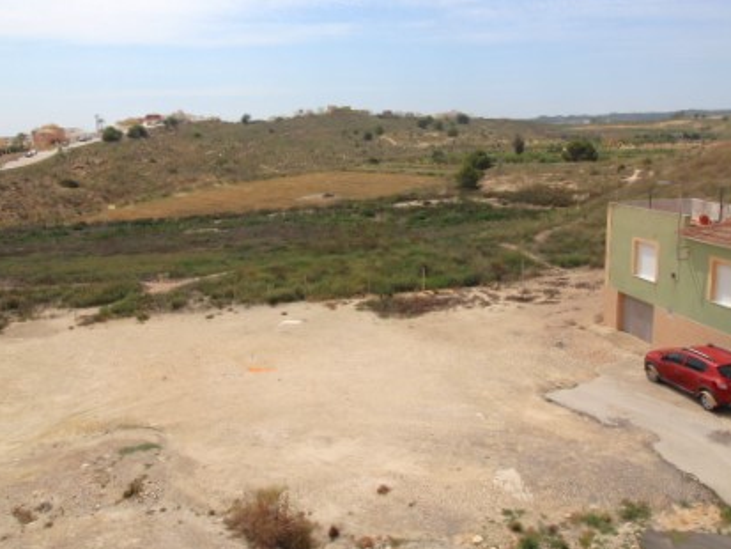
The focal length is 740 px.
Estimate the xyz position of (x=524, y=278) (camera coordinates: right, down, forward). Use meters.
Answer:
(7.66, 0.18, 36.05)

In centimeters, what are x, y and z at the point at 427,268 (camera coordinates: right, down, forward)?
(315, -35, 3813)

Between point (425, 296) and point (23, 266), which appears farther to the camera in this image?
point (23, 266)

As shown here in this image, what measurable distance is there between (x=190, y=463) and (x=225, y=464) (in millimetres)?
850

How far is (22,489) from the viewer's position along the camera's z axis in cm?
1597

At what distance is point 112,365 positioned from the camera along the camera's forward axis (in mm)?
25065

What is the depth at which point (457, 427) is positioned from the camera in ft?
59.6

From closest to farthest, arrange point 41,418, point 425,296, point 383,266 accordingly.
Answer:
point 41,418 → point 425,296 → point 383,266

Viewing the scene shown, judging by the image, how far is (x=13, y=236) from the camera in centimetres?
6104

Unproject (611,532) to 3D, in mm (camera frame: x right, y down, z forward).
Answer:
(4224, 4406, 13206)

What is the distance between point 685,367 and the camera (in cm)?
1920

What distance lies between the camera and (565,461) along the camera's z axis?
52.4 ft

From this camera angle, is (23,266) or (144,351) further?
(23,266)

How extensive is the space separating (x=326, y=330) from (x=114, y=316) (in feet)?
32.4

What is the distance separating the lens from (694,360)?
19.1 meters

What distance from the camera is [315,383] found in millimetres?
22171

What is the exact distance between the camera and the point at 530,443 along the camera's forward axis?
55.8 feet

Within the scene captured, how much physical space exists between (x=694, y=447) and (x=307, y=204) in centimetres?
6225

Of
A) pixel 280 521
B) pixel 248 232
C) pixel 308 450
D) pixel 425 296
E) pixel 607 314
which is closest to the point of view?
pixel 280 521

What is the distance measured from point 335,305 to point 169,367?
960cm

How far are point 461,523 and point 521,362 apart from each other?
401 inches

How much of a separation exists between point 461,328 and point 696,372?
10049 mm

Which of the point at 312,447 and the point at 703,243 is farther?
the point at 703,243
